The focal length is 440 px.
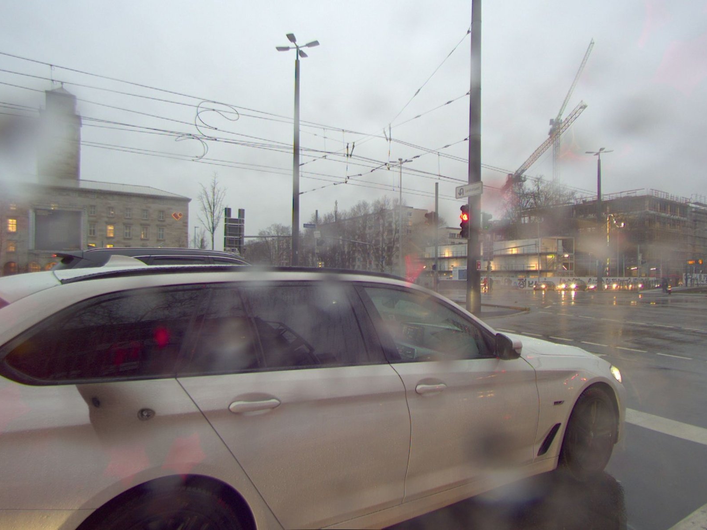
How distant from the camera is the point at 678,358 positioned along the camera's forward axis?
742 centimetres

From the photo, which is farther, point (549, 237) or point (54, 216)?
point (549, 237)

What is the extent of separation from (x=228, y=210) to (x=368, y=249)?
60.5ft

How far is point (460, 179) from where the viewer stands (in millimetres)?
14993

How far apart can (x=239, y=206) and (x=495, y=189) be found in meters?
32.2

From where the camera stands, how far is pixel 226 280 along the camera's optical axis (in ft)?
6.67

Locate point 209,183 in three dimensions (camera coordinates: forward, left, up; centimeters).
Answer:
(2168, 724, 394)

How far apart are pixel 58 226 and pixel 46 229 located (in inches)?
44.0

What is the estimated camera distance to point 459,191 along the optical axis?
15.1m

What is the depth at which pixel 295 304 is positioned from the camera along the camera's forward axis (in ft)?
7.42

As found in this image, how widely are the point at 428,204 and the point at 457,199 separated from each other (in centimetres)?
97

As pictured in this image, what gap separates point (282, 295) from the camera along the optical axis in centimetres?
222

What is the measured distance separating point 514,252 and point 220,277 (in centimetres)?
8316

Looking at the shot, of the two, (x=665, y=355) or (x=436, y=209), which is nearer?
(x=665, y=355)

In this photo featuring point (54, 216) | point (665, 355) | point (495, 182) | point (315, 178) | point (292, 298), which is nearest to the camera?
point (292, 298)

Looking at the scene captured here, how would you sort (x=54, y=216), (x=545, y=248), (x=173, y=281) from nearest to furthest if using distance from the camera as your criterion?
(x=173, y=281) < (x=54, y=216) < (x=545, y=248)

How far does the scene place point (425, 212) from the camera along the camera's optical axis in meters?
15.4

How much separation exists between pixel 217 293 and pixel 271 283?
0.90 ft

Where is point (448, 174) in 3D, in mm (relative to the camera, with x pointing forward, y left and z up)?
(15151, -3284, 2993)

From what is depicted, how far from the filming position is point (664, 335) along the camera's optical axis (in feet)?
32.4

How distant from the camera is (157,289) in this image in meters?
1.78

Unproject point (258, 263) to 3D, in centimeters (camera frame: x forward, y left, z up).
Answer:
(247, 54, 1)

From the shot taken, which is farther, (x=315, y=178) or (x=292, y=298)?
(x=315, y=178)
